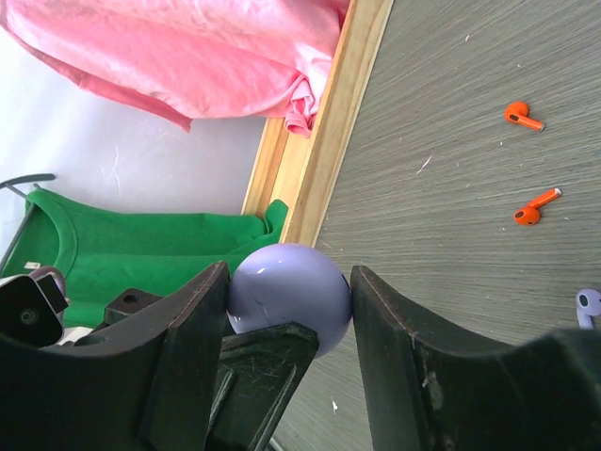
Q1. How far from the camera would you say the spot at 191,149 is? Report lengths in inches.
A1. 29.7 inches.

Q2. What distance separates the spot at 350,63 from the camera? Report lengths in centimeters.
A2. 48.0 centimeters.

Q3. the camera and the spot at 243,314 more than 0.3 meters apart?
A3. No.

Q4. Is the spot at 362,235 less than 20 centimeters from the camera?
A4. No.

